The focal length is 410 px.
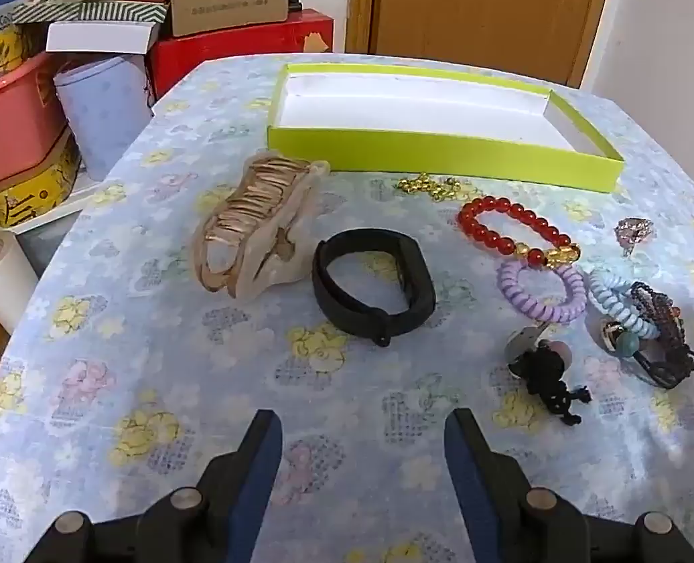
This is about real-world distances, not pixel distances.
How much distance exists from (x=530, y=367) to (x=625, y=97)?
1530 mm

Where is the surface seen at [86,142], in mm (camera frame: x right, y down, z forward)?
(-529, -290, 682)

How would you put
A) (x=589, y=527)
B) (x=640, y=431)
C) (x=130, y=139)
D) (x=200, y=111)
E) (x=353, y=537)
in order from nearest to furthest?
(x=589, y=527) → (x=353, y=537) → (x=640, y=431) → (x=200, y=111) → (x=130, y=139)

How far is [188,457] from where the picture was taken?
13.9 centimetres

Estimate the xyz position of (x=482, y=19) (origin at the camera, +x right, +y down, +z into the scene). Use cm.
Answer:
(38.4, -77.8, 98.1)

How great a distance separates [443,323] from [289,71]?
11.49 inches

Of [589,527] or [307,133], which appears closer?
[589,527]

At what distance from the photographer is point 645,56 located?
3.234 ft

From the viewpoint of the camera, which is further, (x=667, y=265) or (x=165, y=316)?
(x=667, y=265)

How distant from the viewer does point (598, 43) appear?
1.12 m

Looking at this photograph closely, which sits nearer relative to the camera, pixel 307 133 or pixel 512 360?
pixel 512 360

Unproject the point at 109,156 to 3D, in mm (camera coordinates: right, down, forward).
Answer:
(-481, -261, 710)

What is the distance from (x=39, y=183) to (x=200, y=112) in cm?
54.0

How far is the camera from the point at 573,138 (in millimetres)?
337

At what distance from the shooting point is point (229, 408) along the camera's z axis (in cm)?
15.6

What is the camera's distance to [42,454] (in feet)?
0.43

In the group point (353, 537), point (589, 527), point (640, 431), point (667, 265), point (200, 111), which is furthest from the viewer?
point (200, 111)

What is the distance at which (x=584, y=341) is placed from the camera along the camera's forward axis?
0.609 ft

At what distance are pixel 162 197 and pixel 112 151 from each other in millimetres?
610

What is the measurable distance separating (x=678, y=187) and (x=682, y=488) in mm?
347

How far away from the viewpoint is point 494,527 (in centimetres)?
6.6

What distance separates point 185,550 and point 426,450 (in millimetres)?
107

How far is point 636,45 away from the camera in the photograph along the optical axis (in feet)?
3.29
